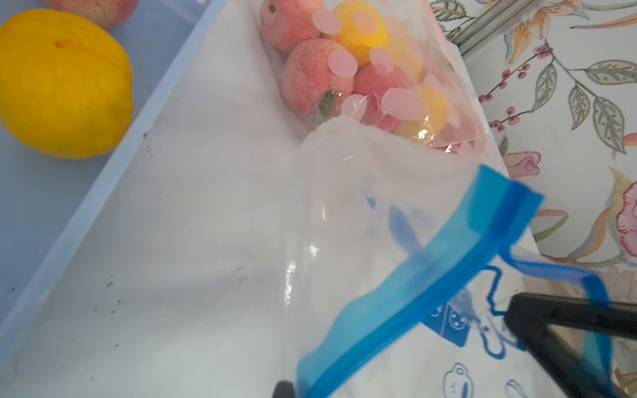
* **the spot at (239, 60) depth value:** 29.0 cm.
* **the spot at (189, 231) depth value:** 20.9 cm.
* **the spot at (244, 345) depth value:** 20.5 cm.
